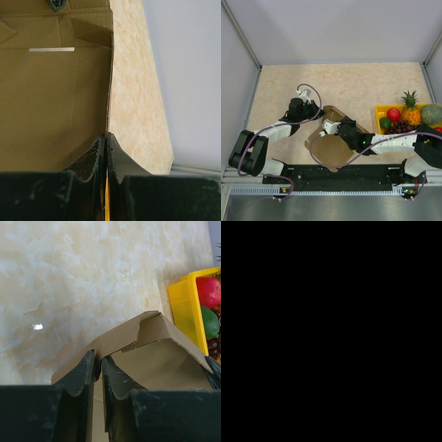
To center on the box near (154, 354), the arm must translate right.
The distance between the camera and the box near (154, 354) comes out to 0.205m.
